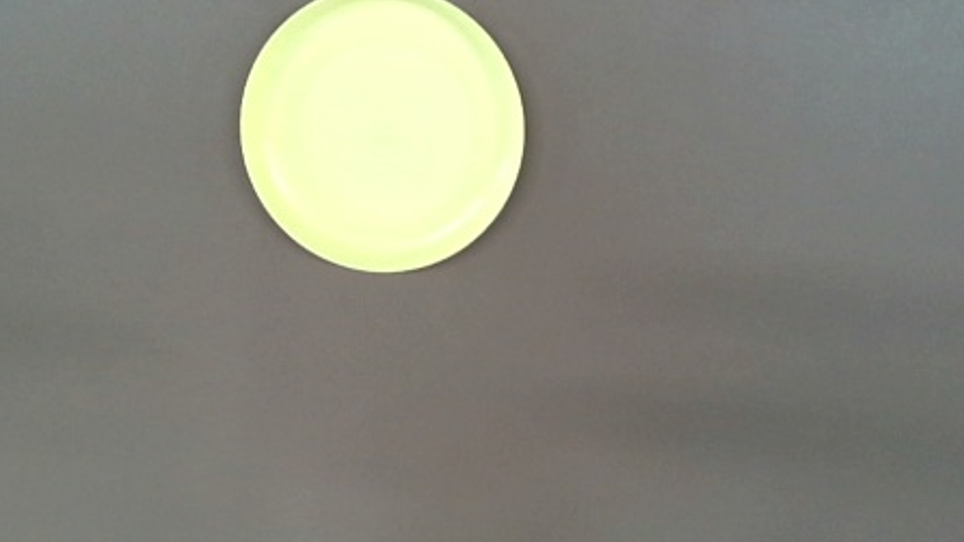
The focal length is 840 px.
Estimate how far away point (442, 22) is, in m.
0.537
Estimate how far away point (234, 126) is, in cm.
56.5
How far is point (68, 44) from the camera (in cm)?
55.0
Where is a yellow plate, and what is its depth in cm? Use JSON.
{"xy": [379, 122], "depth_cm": 56.0}
